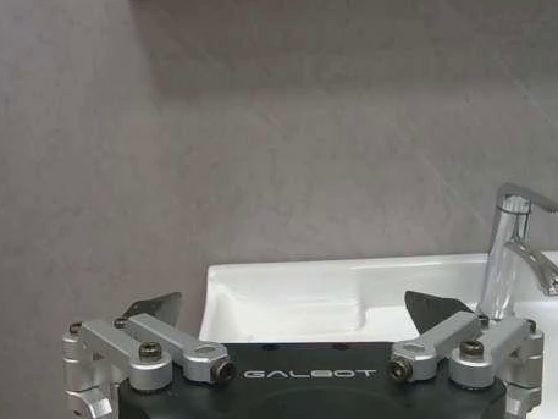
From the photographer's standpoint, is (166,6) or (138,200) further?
(138,200)

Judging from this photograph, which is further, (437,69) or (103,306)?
(103,306)

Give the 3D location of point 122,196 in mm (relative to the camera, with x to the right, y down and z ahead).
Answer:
(-218, -19, 667)

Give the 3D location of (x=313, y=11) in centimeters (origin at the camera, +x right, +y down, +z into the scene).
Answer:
(4.3, -24.9, 59.6)

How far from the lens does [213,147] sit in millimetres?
648

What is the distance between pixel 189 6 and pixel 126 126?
176mm

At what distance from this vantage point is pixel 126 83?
61.6 cm

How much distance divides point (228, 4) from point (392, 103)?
247 millimetres

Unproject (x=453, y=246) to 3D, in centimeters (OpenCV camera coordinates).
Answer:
(25.5, 5.3, 71.0)

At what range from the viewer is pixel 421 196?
0.68m

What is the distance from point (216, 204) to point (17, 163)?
0.28 meters

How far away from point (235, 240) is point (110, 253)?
182 mm

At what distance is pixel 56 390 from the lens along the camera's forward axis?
77.0cm

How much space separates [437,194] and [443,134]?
8.5 cm

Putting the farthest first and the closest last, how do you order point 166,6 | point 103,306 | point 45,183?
1. point 103,306
2. point 45,183
3. point 166,6

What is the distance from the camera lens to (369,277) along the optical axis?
27.22 inches

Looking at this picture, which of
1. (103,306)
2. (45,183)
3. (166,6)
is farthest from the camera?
(103,306)

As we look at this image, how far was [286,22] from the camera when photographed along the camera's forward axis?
0.60 m

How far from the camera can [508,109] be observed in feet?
2.12

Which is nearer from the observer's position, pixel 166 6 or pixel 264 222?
pixel 166 6

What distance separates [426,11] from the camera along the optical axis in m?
0.60

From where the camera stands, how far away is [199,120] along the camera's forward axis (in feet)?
2.08

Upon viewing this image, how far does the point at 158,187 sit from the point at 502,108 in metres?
0.48
